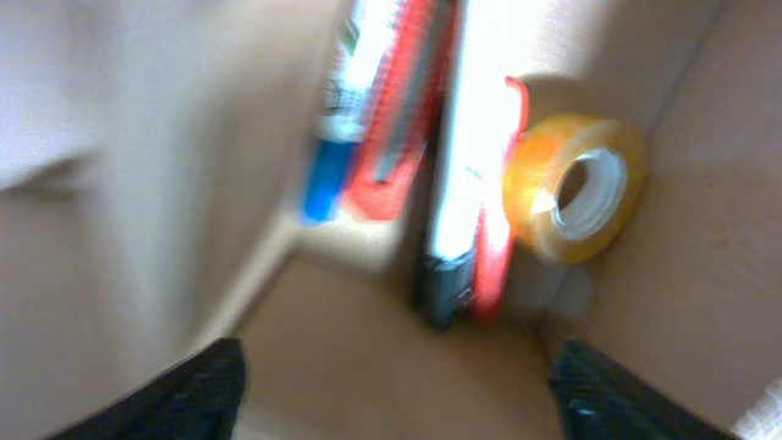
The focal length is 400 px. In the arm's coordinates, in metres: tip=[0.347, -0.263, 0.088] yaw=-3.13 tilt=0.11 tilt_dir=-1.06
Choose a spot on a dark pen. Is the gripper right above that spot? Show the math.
Dark pen: at (442, 275)
Where the gripper would land: (402, 226)
Error right in the picture: about 0.017 m
Error up in the picture: about -0.011 m
Picture right, in the arm's axes = (cos(yaw), sin(yaw)) = (cos(-3.13), sin(-3.13)) = (-1.000, -0.012)
Picture up, in the arm's axes = (-sin(yaw), cos(yaw)) = (0.012, -1.000)
Move = error right * picture right + error up * picture up = 0.017 * (-1.000, -0.012) + (-0.011) * (0.012, -1.000) = (-0.017, 0.011) m
Goal = tip + move = (0.347, -0.263) + (-0.017, 0.011) = (0.330, -0.252) m
Length of the move = sqrt((-0.017)^2 + 0.011^2) = 0.02025 m
Lined up (within 0.02 m)? 0.02025 >= 0.02, so no
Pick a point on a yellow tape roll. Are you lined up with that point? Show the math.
Yellow tape roll: at (574, 183)
Where the gripper would land: (402, 226)
Error right in the picture: about 0.072 m
Error up in the picture: about 0.021 m
Picture right, in the arm's axes = (cos(yaw), sin(yaw)) = (cos(-3.13), sin(-3.13)) = (-1.000, -0.012)
Picture up, in the arm's axes = (-sin(yaw), cos(yaw)) = (0.012, -1.000)
Move = error right * picture right + error up * picture up = 0.072 * (-1.000, -0.012) + 0.021 * (0.012, -1.000) = (-0.072, -0.022) m
Goal = tip + move = (0.347, -0.263) + (-0.072, -0.022) = (0.275, -0.285) m
Length of the move = sqrt((-0.072)^2 + (-0.022)^2) = 0.075 m
Lined up (within 0.02 m)? 0.075 >= 0.02, so no
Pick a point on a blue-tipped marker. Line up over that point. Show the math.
Blue-tipped marker: at (326, 183)
Where the gripper would land: (402, 226)
Error right in the picture: about -0.031 m
Error up in the picture: about 0.022 m
Picture right, in the arm's axes = (cos(yaw), sin(yaw)) = (cos(-3.13), sin(-3.13)) = (-1.000, -0.012)
Picture up, in the arm's axes = (-sin(yaw), cos(yaw)) = (0.012, -1.000)
Move = error right * picture right + error up * picture up = -0.031 * (-1.000, -0.012) + 0.022 * (0.012, -1.000) = (0.031, -0.022) m
Goal = tip + move = (0.347, -0.263) + (0.031, -0.022) = (0.378, -0.285) m
Length of the move = sqrt(0.031^2 + (-0.022)^2) = 0.038 m
Lined up before the move (within 0.02 m)? 0.038 >= 0.02, so no
